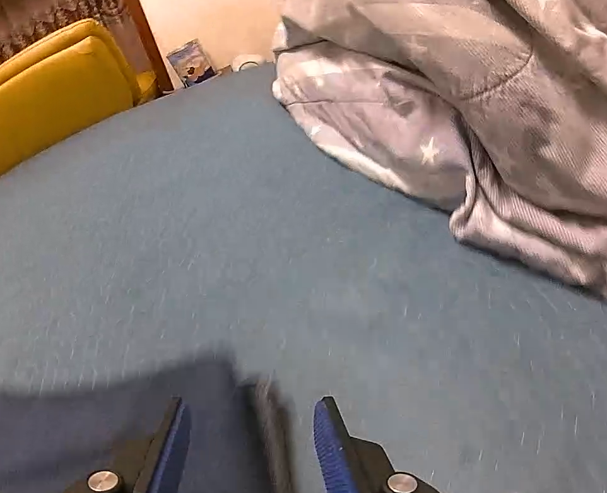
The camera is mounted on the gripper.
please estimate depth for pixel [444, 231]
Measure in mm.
About 382 mm from the camera.
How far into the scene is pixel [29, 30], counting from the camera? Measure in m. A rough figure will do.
Close to 2.56 m.
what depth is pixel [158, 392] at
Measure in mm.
It's 222 mm away.
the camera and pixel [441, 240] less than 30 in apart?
Yes
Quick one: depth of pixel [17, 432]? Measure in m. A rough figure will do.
Close to 0.22 m.
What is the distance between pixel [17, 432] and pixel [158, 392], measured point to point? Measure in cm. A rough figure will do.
About 14 cm.
